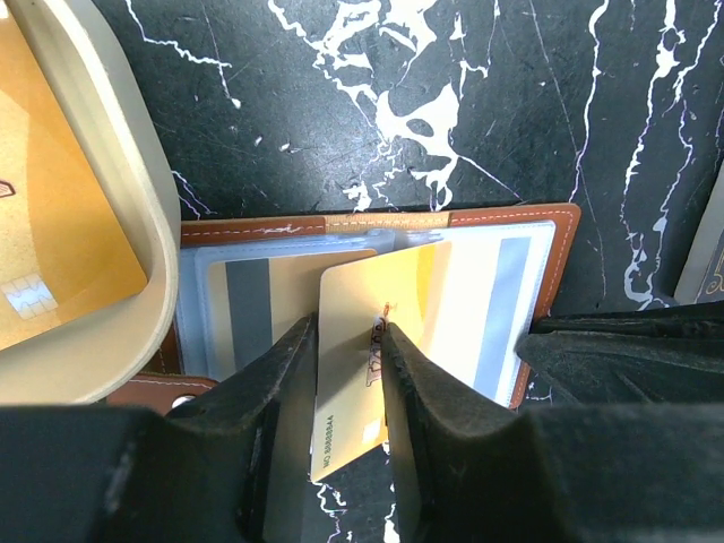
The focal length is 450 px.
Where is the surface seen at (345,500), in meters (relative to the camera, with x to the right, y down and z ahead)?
(-0.004, 0.112, 0.218)

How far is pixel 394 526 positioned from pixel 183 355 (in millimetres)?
167

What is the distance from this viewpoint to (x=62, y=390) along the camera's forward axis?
10.1 cm

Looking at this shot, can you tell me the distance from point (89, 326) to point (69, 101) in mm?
57

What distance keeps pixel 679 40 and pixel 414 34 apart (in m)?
0.099

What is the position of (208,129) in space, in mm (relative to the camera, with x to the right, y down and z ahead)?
(-40, -40, 122)

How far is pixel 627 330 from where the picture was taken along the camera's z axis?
0.166 metres

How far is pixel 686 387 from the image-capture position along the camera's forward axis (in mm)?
139

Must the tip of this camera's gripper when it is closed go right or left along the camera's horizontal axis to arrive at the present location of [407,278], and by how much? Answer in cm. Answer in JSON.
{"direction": "right", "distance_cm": 2.0}

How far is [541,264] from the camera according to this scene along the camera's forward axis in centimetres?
17.3

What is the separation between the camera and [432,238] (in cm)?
15.4

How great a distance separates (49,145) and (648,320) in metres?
0.196

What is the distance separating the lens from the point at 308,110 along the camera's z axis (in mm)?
127

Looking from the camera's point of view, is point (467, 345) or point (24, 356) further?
point (467, 345)

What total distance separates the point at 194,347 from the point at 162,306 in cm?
4.3

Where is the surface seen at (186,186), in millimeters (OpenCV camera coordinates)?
(-48, -25, 127)

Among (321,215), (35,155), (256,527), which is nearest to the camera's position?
(256,527)

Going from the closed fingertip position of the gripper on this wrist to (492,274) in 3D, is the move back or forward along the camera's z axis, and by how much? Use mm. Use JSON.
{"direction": "forward", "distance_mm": 20}

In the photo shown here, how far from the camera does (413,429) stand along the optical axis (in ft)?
0.236

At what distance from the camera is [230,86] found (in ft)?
0.387

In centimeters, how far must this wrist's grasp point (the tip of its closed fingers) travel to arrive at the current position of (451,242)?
4.8

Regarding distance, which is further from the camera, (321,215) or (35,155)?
(321,215)

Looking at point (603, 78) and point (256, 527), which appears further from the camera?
point (603, 78)

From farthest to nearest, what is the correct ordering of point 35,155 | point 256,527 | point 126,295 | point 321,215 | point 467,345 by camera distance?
1. point 467,345
2. point 321,215
3. point 126,295
4. point 35,155
5. point 256,527

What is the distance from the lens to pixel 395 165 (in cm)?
14.2

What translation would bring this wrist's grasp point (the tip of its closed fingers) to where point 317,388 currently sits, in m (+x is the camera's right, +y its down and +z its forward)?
(-0.010, 0.019, 0.000)
